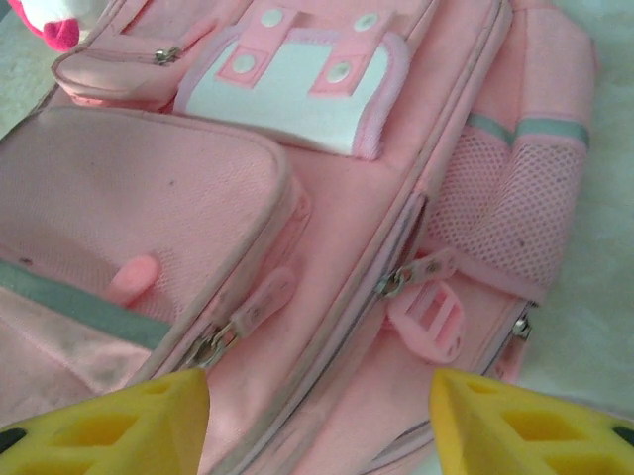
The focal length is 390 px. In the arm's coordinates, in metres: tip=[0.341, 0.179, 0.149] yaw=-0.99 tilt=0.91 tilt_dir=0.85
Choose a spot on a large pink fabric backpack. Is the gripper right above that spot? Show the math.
Large pink fabric backpack: at (309, 200)
Spot straight below the gripper: (379, 399)
Error right in the image ≈ -0.017 m
Error up in the image ≈ 0.078 m
Image right, in the arm's axes = (cos(yaw), sin(yaw)) = (cos(-0.99), sin(-0.99)) = (0.549, -0.836)
Image up, in the arm's axes = (-sin(yaw), cos(yaw)) = (0.836, 0.549)
Move = error right × image right + error up × image up = -0.017 × (0.549, -0.836) + 0.078 × (0.836, 0.549) = (0.056, 0.057) m
New position = tip + move = (0.341, 0.179) + (0.056, 0.057) = (0.397, 0.236) m
Distance to move = √(0.056² + 0.057²) = 0.080 m
Lined up (within 0.02 m)? 0.080 ≥ 0.02, so no
